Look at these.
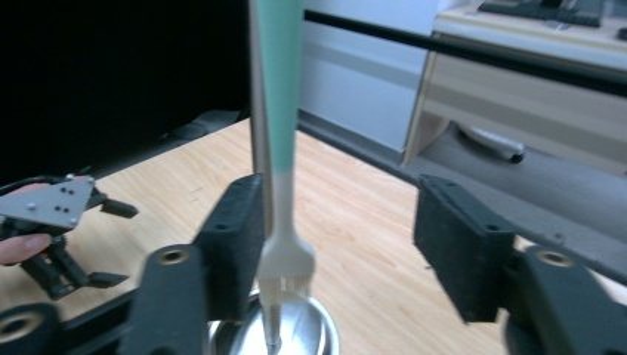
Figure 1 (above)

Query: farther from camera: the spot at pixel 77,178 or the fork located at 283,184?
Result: spot at pixel 77,178
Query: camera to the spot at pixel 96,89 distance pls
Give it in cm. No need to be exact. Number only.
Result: 139
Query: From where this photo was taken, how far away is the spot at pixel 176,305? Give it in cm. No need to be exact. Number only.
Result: 5
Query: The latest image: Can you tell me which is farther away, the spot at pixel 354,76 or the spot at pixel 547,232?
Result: spot at pixel 354,76
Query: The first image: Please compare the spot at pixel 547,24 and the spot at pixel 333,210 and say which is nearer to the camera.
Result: spot at pixel 333,210
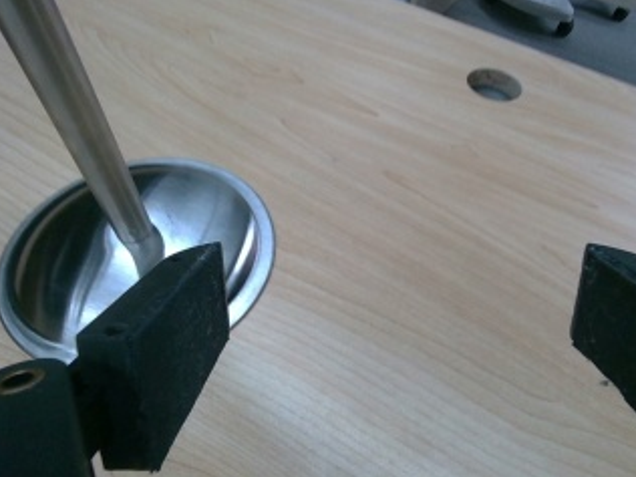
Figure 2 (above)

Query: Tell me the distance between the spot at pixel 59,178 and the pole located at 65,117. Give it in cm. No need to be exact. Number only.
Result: 13
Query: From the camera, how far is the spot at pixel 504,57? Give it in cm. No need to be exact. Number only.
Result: 40
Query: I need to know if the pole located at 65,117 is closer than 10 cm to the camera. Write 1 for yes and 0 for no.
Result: 0
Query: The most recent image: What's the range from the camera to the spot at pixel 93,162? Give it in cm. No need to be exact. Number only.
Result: 20
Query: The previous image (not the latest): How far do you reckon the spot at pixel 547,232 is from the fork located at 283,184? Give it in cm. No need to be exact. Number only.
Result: 163
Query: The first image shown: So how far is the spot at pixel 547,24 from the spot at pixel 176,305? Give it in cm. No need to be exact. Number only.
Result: 158
